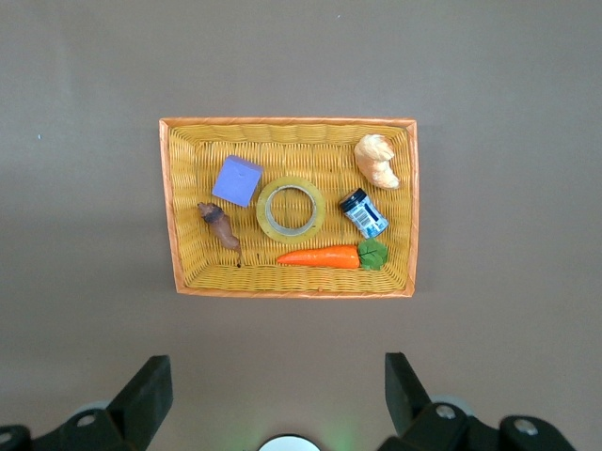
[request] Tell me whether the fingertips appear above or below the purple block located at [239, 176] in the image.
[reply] Below
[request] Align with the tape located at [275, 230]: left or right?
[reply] left
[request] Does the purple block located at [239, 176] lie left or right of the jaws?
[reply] left
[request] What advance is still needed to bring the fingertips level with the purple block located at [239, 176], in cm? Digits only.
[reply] 41.7
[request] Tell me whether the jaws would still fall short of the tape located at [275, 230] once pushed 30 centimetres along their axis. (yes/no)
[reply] Yes
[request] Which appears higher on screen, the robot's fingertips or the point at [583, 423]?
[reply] The robot's fingertips
